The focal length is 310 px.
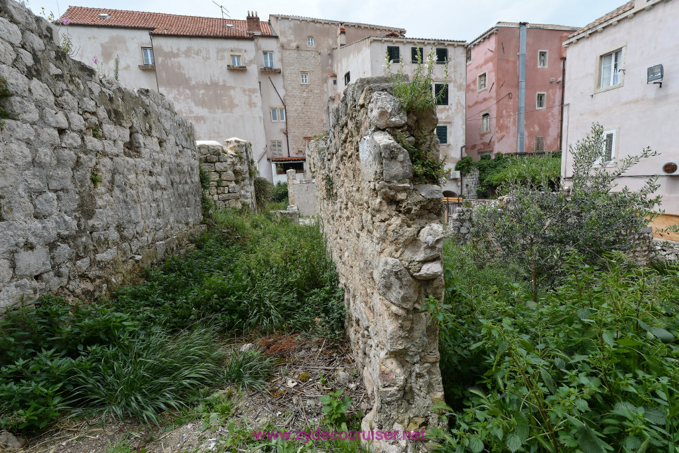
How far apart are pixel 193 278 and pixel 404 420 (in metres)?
3.64

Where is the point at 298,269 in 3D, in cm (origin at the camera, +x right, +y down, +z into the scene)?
(-58, 61, 449)

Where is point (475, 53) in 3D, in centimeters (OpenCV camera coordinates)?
(926, -1182, 2150)

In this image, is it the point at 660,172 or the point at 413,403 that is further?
the point at 660,172

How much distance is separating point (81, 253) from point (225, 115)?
64.7 feet

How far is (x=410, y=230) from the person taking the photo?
2.12m

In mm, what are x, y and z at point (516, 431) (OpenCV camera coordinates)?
(818, 949, 1458)

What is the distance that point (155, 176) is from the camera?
5090mm

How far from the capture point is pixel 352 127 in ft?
9.52

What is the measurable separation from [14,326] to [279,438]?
91.4 inches

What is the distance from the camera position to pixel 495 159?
1950cm

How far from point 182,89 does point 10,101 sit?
2054cm

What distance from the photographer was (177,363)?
2895 millimetres

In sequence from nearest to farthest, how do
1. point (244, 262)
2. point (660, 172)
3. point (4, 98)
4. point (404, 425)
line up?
point (404, 425) < point (4, 98) < point (244, 262) < point (660, 172)

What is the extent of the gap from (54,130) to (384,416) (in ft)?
13.1

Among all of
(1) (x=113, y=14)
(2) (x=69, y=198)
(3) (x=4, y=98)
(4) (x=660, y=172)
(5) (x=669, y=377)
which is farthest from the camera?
(1) (x=113, y=14)

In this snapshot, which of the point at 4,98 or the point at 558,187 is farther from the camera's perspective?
the point at 558,187

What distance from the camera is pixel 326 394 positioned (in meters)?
2.85

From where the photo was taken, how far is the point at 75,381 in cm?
251

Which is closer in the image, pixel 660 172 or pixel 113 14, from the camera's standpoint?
pixel 660 172

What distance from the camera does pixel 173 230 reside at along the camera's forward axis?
5551 millimetres

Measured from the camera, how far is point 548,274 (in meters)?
4.86

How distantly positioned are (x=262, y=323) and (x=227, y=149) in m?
6.46
